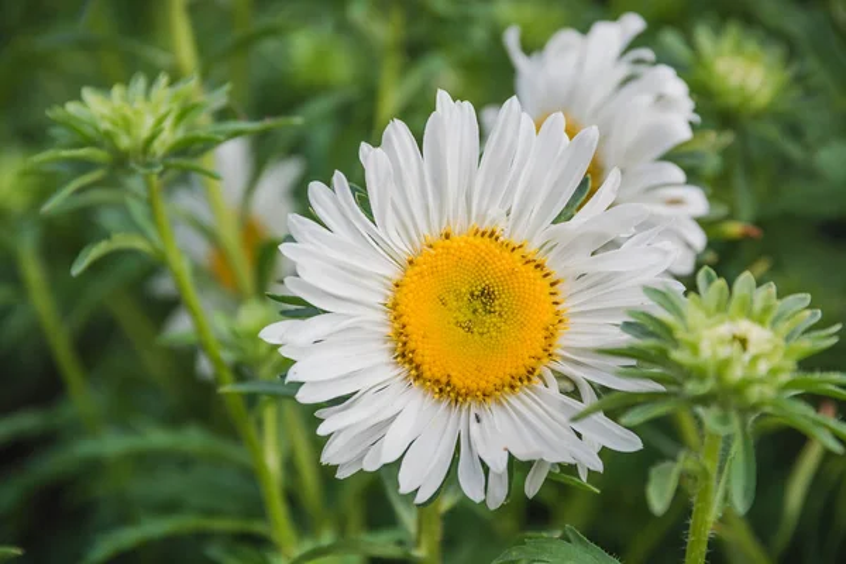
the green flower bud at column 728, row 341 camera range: 225 millimetres
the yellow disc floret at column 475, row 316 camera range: 255 millimetres
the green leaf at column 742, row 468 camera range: 227 millimetres
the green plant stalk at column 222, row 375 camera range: 285 millimetres
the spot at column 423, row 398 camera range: 251 millimetres
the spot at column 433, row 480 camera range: 240 millimetres
